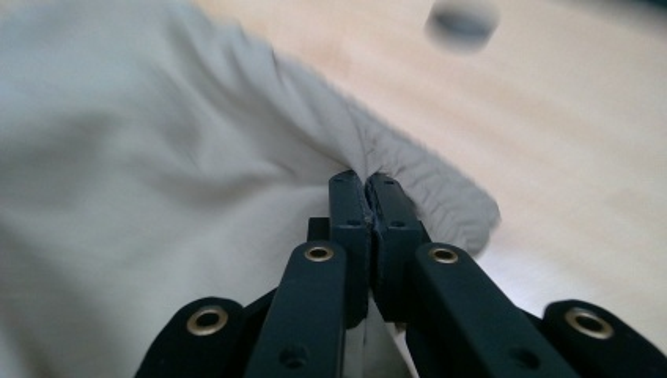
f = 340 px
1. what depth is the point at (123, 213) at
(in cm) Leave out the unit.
18.7
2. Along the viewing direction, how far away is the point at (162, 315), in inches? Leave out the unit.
6.5
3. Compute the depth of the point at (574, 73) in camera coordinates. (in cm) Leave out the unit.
24.3
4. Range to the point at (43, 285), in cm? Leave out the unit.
16.6
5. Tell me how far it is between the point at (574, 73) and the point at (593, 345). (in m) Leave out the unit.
0.259
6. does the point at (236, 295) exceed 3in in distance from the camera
yes
